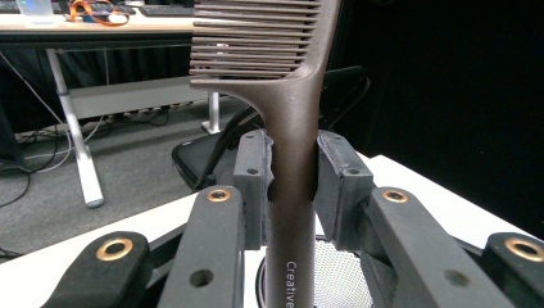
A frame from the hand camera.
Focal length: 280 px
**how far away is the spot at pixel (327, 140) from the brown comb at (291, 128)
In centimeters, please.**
Approx. 1.4 centimeters

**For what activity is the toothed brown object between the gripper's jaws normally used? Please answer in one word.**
Grooming

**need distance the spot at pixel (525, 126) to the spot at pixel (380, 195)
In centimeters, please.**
Approx. 109.8 centimeters

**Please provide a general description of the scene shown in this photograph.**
A dark grey gripper holds a brown comb upright in the foreground, above a white surface with a round perforated panel. Behind it, a desk with pale metal legs stands on a grey carpeted floor, with cables lying on the floor beneath it. The right side of the background is largely black.

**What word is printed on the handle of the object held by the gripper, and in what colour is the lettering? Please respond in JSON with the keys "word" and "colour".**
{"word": "Creative", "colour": "white"}

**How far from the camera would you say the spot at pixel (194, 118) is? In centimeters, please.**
Approx. 204.5 centimeters

